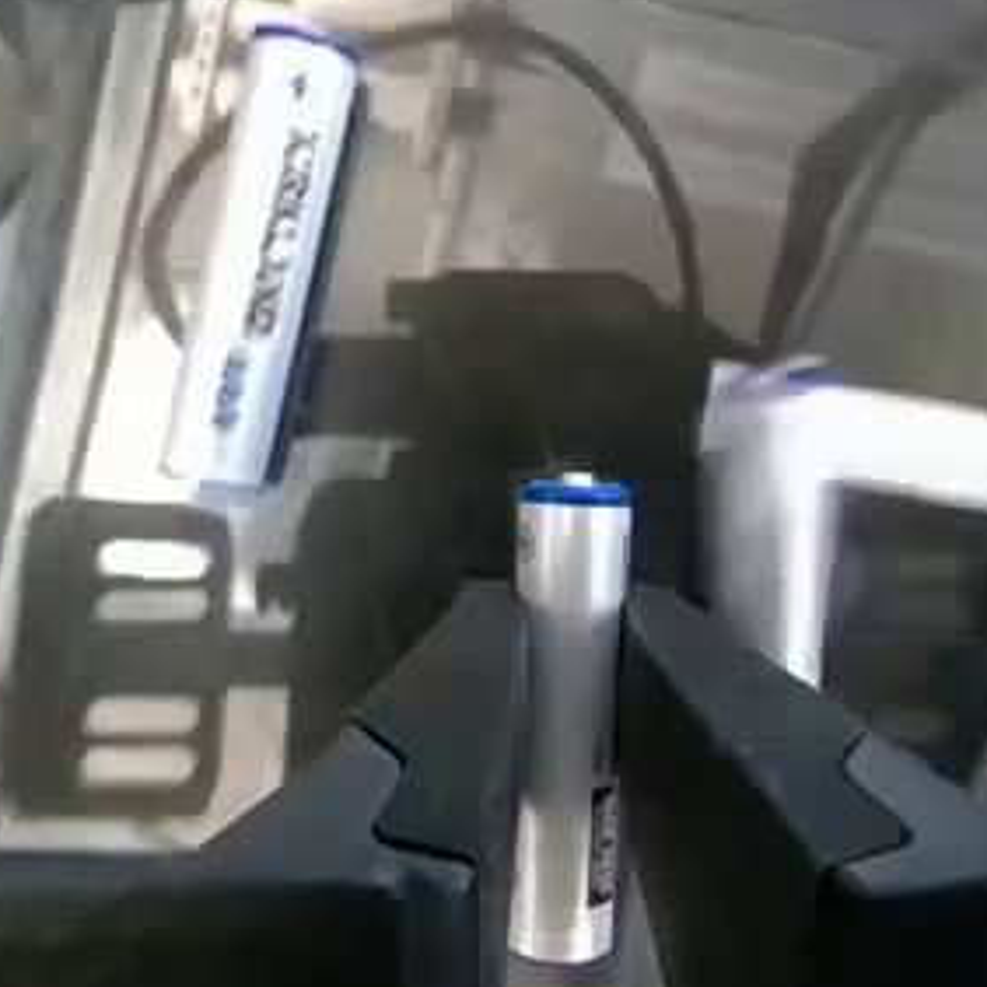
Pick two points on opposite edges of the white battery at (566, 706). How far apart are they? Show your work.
Physical size ≈ 4.0 cm
Opposite edges: (556, 960), (576, 474)
Size in pixels = √((576 − 556)² + (960 − 474)²) = 486 px
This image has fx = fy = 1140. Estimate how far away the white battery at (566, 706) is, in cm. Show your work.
Distance = focal length × physical size ÷ size in pixels = 1140 × 4.0 ÷ 486 = 9.4 cm
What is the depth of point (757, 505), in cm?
10.3
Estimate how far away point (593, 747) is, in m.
0.092
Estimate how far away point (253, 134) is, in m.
0.095
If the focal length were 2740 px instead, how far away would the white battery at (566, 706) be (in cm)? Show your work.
Distance = focal length × physical size ÷ size in pixels = 2740 × 4.0 ÷ 486 = 22.6 cm
